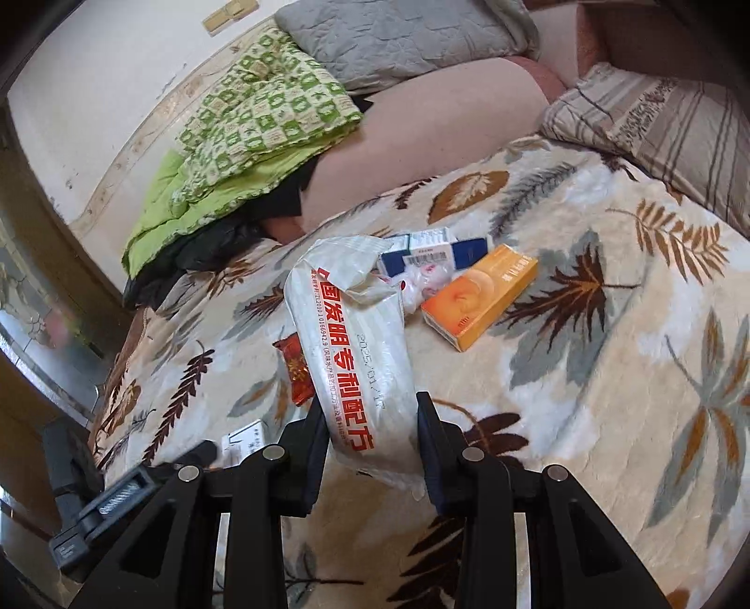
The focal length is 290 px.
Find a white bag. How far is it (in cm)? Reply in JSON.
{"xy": [347, 314], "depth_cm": 11.7}
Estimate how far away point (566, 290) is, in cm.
20.0
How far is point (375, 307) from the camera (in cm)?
12.3
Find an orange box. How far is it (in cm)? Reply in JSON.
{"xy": [477, 297], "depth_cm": 21.4}
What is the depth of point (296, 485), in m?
0.068
